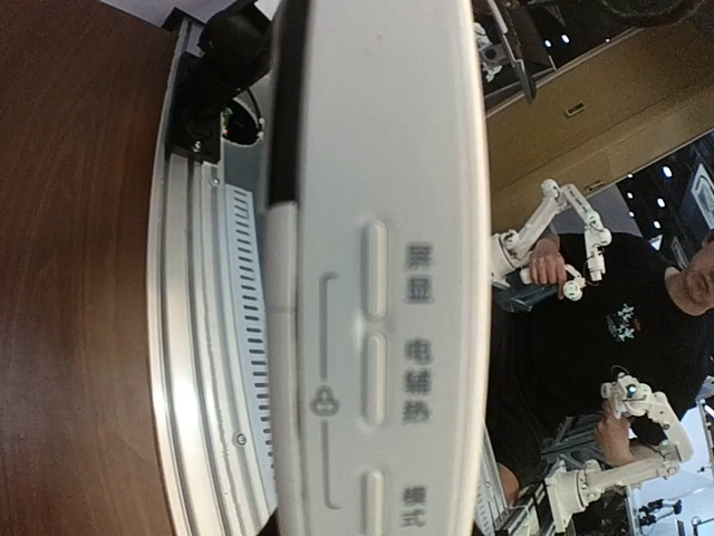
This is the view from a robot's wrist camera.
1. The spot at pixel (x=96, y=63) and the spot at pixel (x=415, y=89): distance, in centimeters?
46.6
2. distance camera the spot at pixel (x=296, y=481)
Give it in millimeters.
55
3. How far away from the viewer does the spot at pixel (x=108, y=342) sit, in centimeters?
24.1
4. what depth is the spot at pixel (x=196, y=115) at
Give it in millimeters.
397
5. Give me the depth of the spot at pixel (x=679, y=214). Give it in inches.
134.4
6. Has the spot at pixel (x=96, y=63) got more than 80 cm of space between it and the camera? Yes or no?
No.
